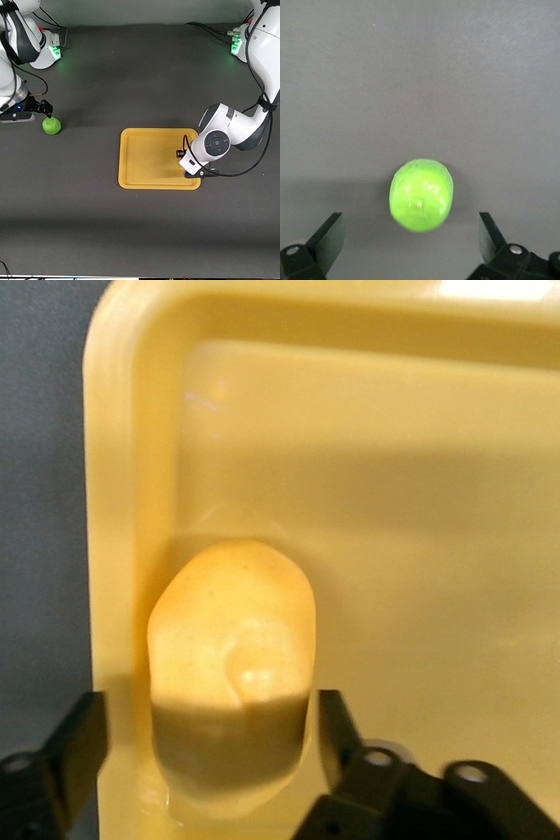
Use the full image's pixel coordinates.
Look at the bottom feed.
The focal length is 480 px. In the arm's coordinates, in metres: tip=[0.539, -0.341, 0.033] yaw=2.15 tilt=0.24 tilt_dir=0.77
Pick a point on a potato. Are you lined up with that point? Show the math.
Potato: at (232, 658)
Going straight down, the gripper lands at: (213, 730)
Gap right in the picture: about 0.008 m
Gap up in the picture: about 0.036 m
Picture right, in the arm's axes = (cos(yaw), sin(yaw)) = (cos(2.15), sin(2.15)) = (-0.547, 0.837)
Picture up, in the arm's axes = (-sin(yaw), cos(yaw)) = (-0.837, -0.547)
Move = gap right * picture right + gap up * picture up = 0.008 * (-0.547, 0.837) + 0.036 * (-0.837, -0.547) = (-0.035, -0.013) m
Target = tip + move = (0.539, -0.341) + (-0.035, -0.013) = (0.504, -0.354) m
Length of the move = sqrt((-0.035)^2 + (-0.013)^2) = 0.037 m
Lined up (within 0.02 m)? 0.037 >= 0.02, so no
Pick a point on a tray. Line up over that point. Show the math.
Tray: at (118, 497)
Going straight down, the gripper lands at: (213, 730)
Gap right in the picture: about -0.025 m
Gap up in the picture: about 0.081 m
Picture right, in the arm's axes = (cos(yaw), sin(yaw)) = (cos(2.15), sin(2.15)) = (-0.547, 0.837)
Picture up, in the arm's axes = (-sin(yaw), cos(yaw)) = (-0.837, -0.547)
Move = gap right * picture right + gap up * picture up = -0.025 * (-0.547, 0.837) + 0.081 * (-0.837, -0.547) = (-0.054, -0.065) m
Target = tip + move = (0.539, -0.341) + (-0.054, -0.065) = (0.485, -0.406) m
Length of the move = sqrt((-0.054)^2 + (-0.065)^2) = 0.085 m
Lined up before the move (within 0.02 m)? 0.085 >= 0.02, so no
